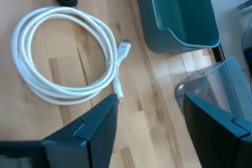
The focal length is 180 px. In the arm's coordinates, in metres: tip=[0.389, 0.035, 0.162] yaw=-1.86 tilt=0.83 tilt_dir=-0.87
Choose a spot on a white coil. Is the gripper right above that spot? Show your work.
White coil: at (66, 57)
Spot straight below the gripper: (80, 117)
Error right in the image ~ -0.029 m
Error up in the image ~ 0.085 m
Image right, in the arm's axes = (cos(yaw), sin(yaw)) = (cos(-1.86), sin(-1.86)) = (-0.285, -0.958)
Image up, in the arm's axes = (-sin(yaw), cos(yaw)) = (0.958, -0.285)
Move = error right * image right + error up * image up = -0.029 * (-0.285, -0.958) + 0.085 * (0.958, -0.285) = (0.090, 0.004) m
Goal = tip + move = (0.389, 0.035) + (0.090, 0.004) = (0.479, 0.039) m
Length of the move = sqrt(0.090**2 + 0.004**2) = 0.090 m
Lined up (within 0.02 m)? 0.090 >= 0.02, so no
